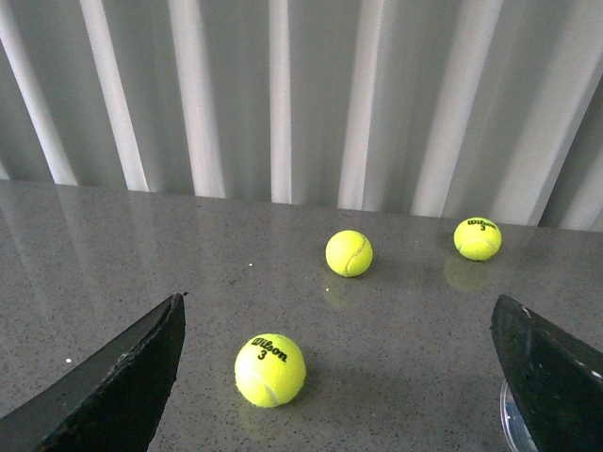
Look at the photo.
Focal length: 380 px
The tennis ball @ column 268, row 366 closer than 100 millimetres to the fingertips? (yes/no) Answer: no
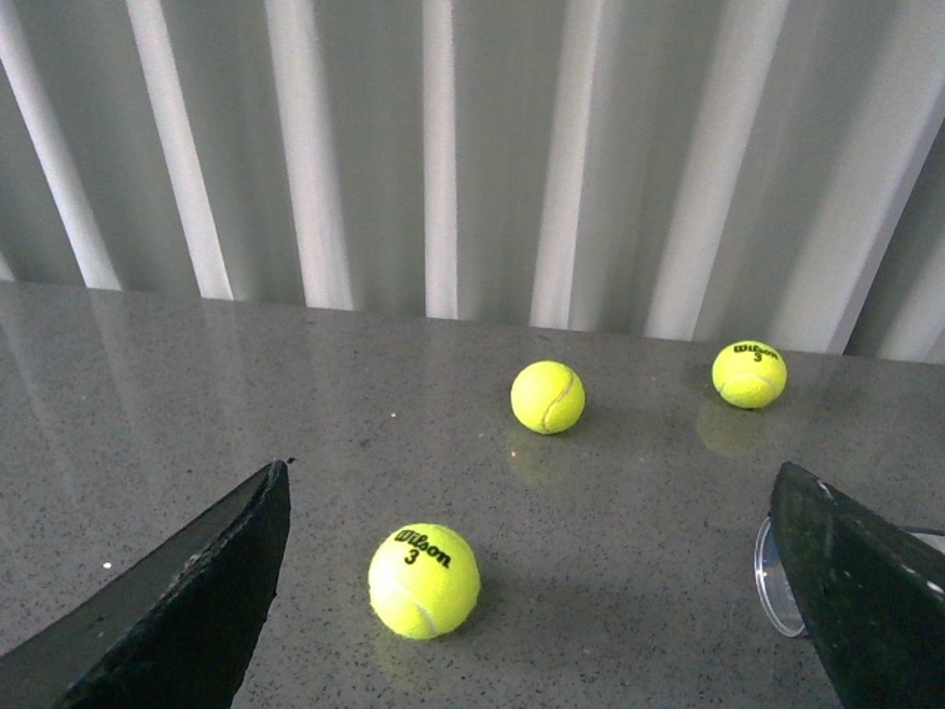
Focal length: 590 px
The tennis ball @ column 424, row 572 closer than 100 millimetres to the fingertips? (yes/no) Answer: no
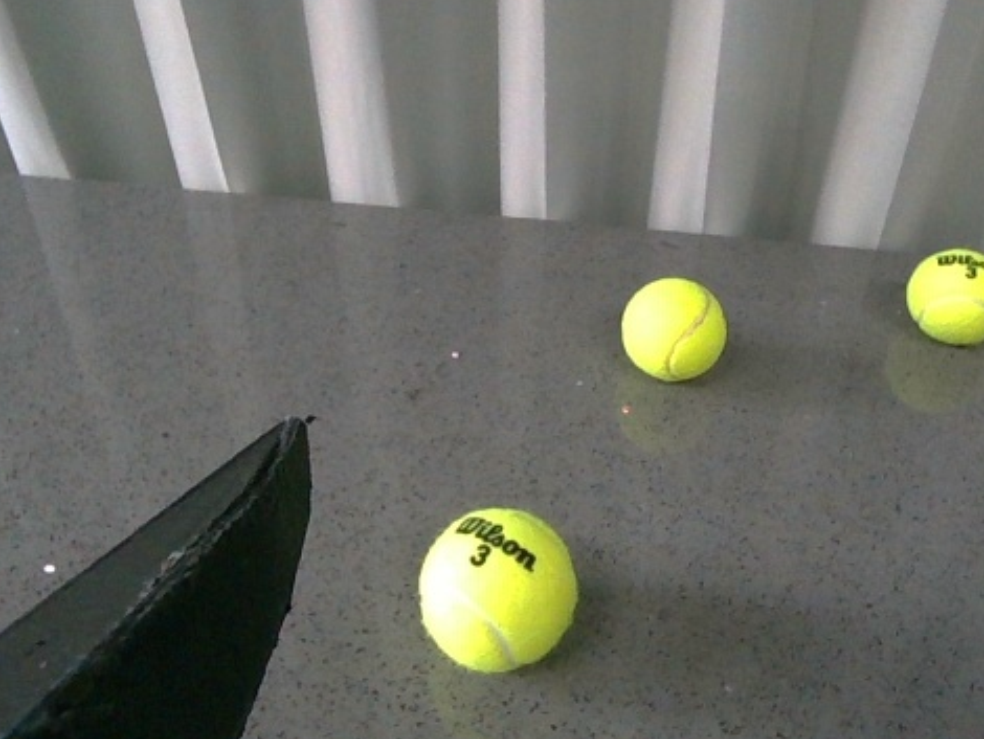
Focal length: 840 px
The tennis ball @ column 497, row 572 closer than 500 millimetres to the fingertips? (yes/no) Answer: yes
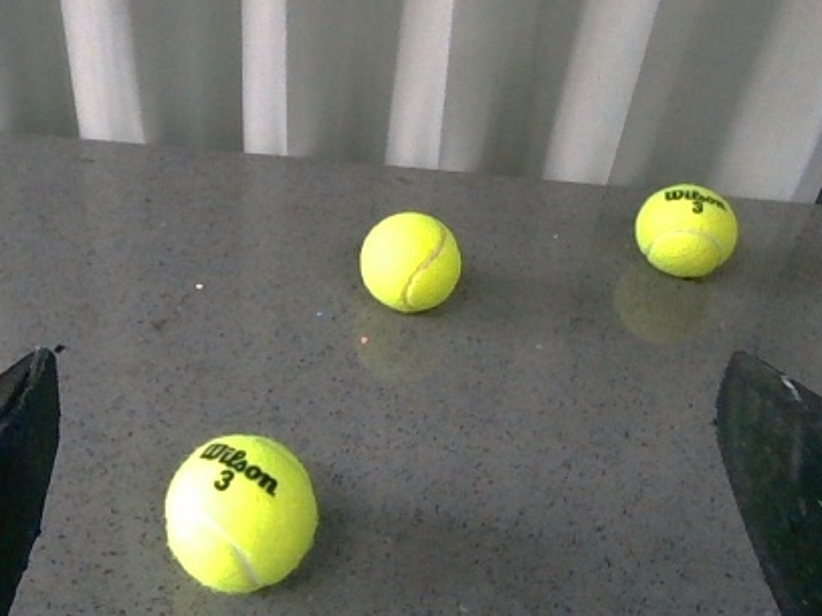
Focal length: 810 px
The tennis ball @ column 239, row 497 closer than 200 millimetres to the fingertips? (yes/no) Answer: no
